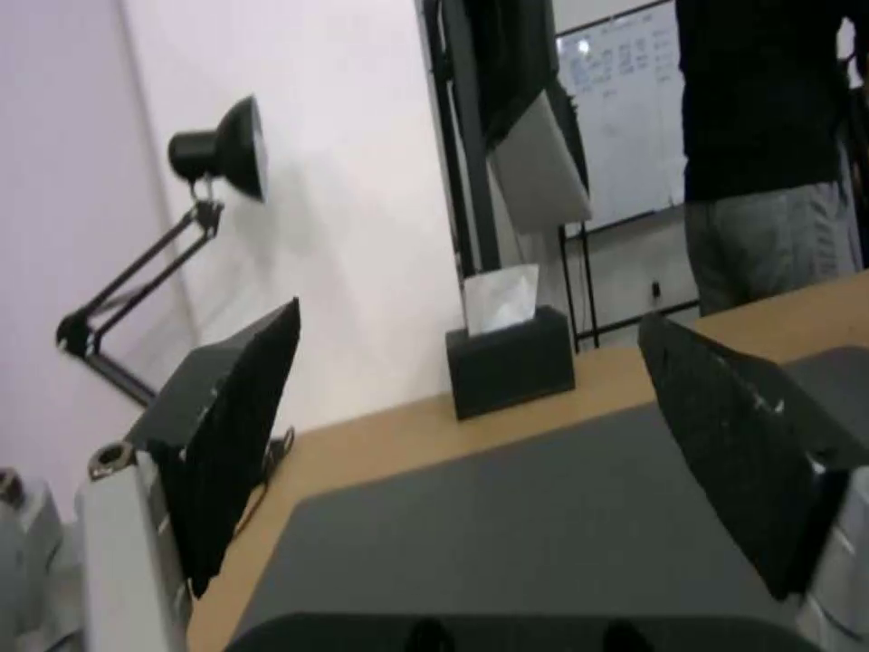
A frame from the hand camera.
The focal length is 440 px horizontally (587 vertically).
(1) What is the longest dimension of the black tissue box? Answer in a sentence.
Solution: Measured end to end, the black tissue box is approximately 19.4cm.
